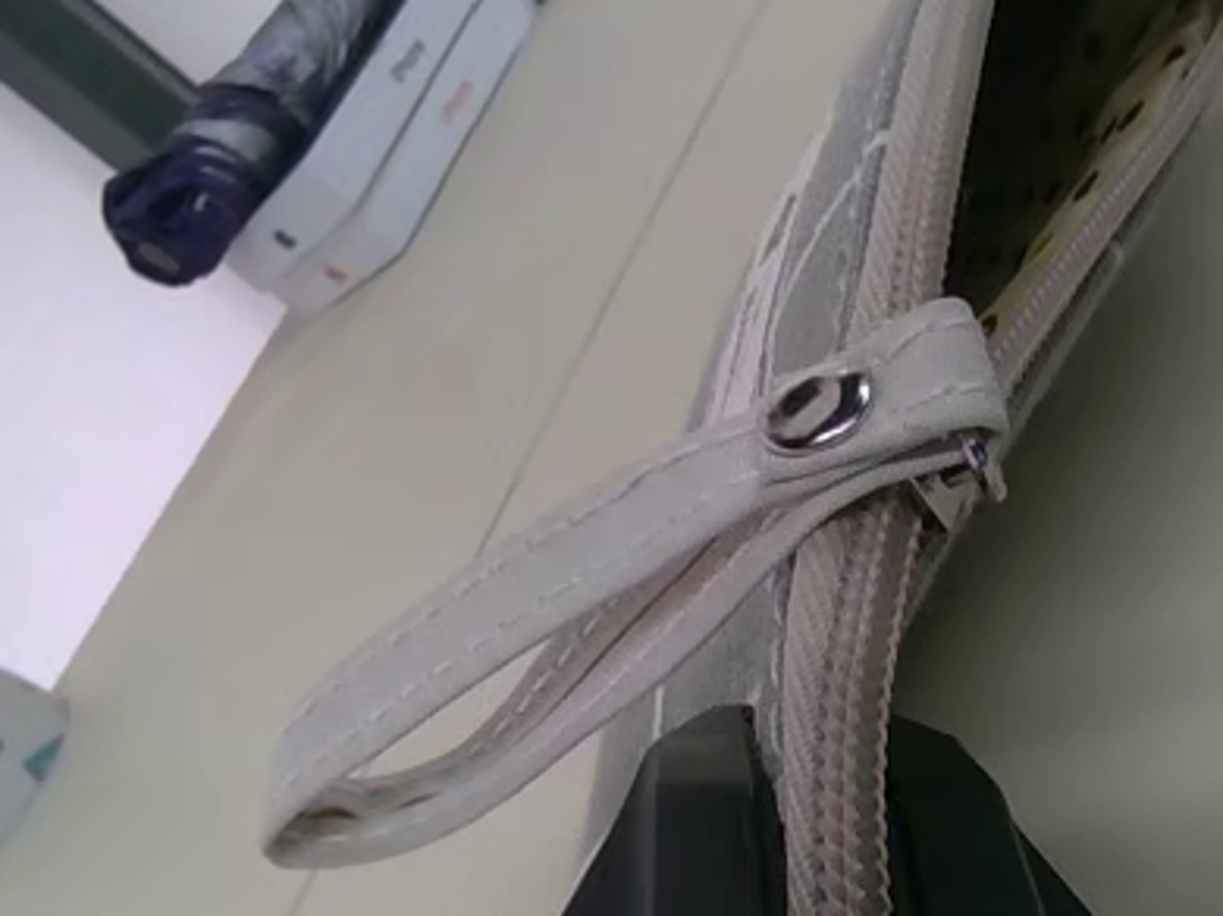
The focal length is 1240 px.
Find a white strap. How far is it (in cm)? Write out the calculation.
Location: (628, 572)
Edges: (565, 507), (680, 664)
Apparent size = sqrt((680 - 565)^2 + (664 - 507)^2) = 195 px
Physical size: about 1.4 cm
Distance = focal length * physical size / apparent size = 1240 * 1.4 / 195 = 8.9 cm
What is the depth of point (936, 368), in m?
0.076
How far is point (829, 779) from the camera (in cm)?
7.1
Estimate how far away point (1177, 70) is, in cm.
12.1
